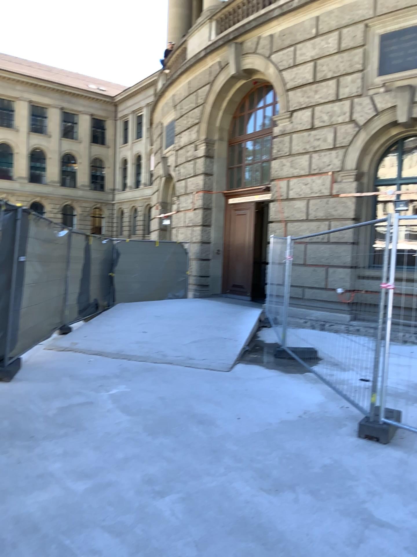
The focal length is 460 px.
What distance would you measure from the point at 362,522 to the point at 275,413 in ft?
6.17

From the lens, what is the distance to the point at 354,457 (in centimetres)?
363

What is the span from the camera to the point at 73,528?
247cm

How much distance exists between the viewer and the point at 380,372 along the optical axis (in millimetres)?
4121

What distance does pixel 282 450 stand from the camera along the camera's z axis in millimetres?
3674

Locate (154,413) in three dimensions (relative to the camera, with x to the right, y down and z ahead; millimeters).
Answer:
(-518, 1280, 4340)

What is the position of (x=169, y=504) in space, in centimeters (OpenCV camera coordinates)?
(-24, 136, 275)

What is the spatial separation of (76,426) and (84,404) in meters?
0.57

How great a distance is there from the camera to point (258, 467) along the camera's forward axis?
10.9 feet

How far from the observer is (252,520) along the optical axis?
8.66 ft

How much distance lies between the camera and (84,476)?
120 inches

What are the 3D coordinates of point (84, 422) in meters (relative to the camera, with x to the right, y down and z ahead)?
(-1.09, 1.26, 4.02)

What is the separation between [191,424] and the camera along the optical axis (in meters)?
4.11

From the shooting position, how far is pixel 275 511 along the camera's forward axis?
2.75m
